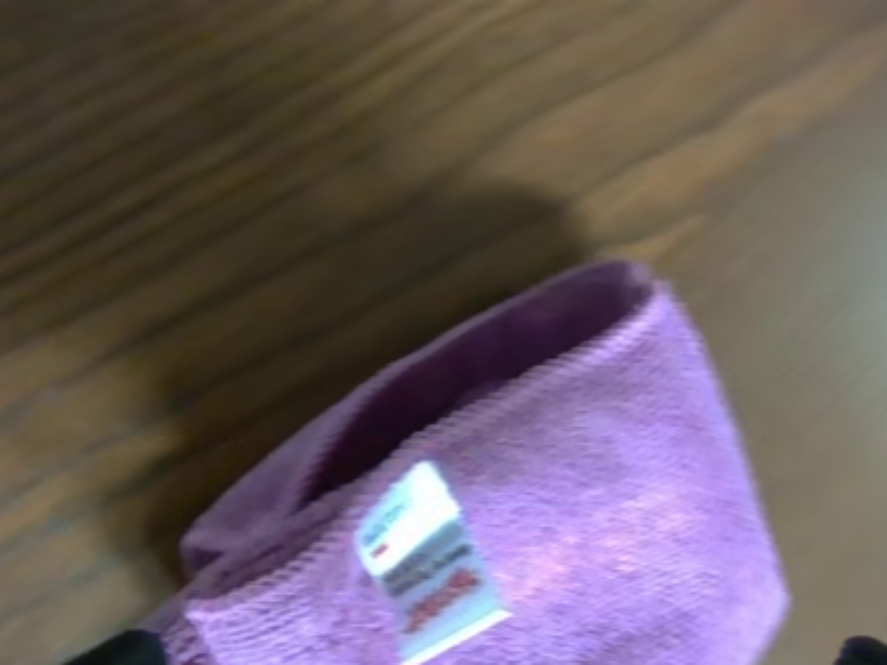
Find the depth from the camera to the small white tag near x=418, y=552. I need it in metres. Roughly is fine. Estimated at 0.14 metres.
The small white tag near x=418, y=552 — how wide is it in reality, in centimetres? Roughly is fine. 2 centimetres, roughly.
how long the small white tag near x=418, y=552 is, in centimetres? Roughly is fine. It measures roughly 3 centimetres.
